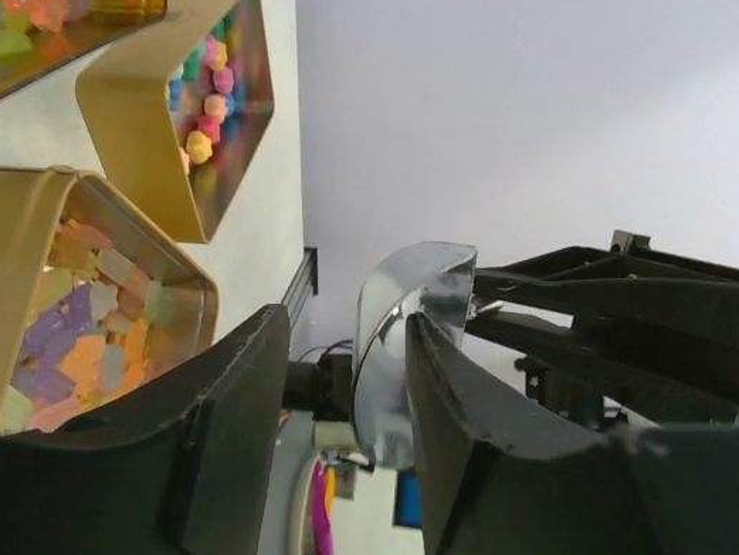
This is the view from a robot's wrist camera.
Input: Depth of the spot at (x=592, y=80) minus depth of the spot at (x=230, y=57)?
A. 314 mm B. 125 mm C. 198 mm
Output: A
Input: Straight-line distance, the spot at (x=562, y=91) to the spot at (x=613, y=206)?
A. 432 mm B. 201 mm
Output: B
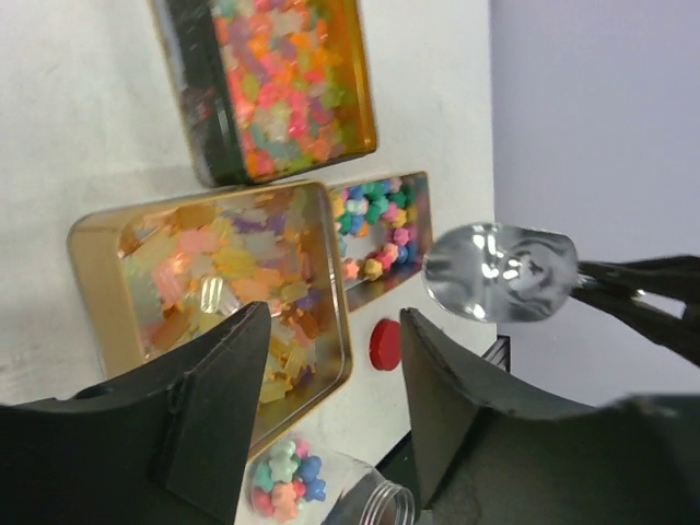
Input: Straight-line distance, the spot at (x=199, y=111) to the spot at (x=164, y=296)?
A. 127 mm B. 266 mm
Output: A
